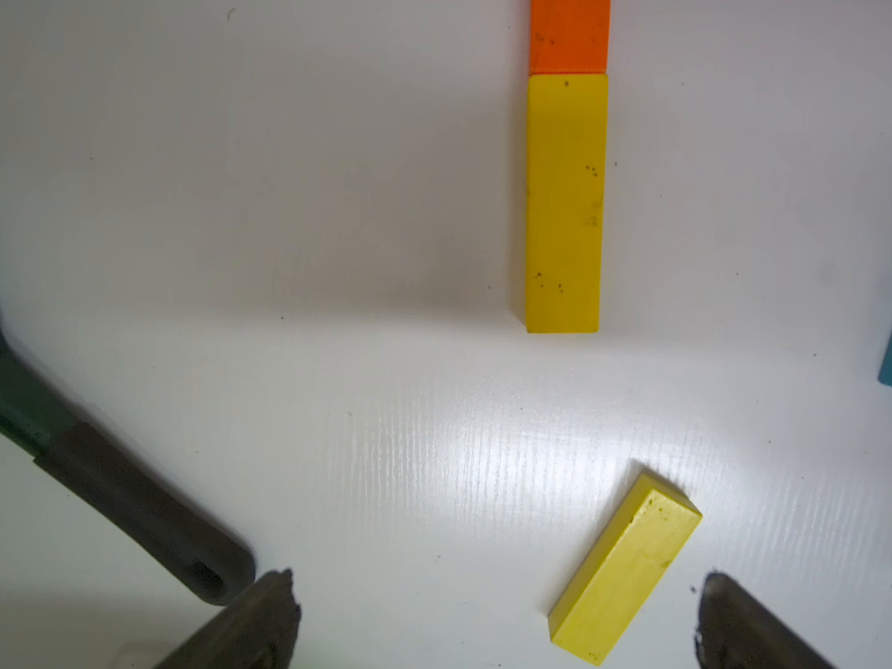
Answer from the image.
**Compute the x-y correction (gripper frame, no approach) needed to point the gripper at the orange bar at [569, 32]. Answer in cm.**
Right by 2.6 cm, up by 12.0 cm.

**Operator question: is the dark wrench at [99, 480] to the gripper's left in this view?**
Yes.

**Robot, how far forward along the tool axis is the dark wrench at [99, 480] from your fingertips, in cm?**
Around 7.8 cm.

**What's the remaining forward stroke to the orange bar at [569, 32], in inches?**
Around 4.7 in.

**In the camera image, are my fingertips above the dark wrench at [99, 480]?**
No.

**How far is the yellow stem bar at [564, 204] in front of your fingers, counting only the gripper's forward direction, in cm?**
Around 10.6 cm.

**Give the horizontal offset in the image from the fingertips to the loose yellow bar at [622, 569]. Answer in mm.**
Right by 58 mm.

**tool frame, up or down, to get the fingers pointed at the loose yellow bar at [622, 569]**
Down.

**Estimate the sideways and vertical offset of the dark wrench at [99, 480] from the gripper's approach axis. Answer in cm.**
Left by 17.7 cm, down by 3.8 cm.

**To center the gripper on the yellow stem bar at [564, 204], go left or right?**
Right.

